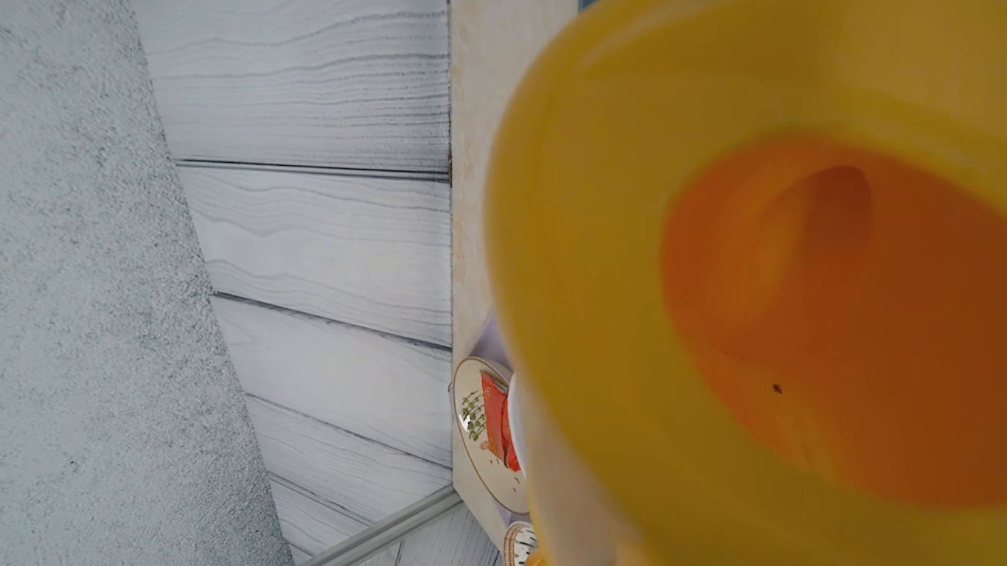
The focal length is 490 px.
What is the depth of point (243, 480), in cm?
61.6
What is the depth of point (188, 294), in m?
0.484
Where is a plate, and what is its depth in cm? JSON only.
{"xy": [504, 480], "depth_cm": 58.8}
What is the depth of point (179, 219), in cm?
45.2
